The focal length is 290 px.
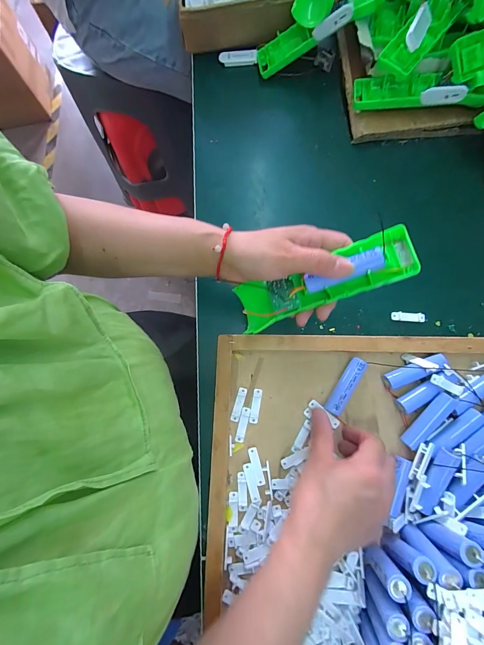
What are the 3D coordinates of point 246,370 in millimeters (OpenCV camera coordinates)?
(5, 55, 335)

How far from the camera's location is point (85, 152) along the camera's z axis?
154.1cm

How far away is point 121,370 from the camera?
8.57 inches

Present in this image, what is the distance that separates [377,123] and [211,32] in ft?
0.88

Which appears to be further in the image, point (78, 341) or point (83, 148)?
point (83, 148)

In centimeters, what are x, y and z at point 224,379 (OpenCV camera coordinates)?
(-2.0, 6.4, 32.6)

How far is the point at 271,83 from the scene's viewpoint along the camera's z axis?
43.3 cm

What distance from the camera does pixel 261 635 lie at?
203 millimetres

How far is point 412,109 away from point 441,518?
0.48 metres

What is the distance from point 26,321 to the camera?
15.7cm

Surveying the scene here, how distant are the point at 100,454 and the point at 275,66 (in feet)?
1.73

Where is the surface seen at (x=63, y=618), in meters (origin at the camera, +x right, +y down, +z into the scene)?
(-0.087, 0.144, 0.141)

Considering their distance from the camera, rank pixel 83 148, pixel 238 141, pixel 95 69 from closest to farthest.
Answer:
pixel 238 141
pixel 95 69
pixel 83 148

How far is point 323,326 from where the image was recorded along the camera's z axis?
34.9 centimetres

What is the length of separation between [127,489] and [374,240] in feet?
0.88

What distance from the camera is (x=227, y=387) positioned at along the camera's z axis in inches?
12.80

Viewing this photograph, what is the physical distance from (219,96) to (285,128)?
10.7cm

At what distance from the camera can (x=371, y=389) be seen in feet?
1.07

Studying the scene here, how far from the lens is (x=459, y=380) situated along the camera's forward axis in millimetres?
311

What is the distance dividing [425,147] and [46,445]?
53.7 cm

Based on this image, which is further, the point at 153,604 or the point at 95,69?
the point at 95,69

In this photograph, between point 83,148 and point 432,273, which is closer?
point 432,273

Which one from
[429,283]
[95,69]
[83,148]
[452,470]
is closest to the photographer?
[452,470]
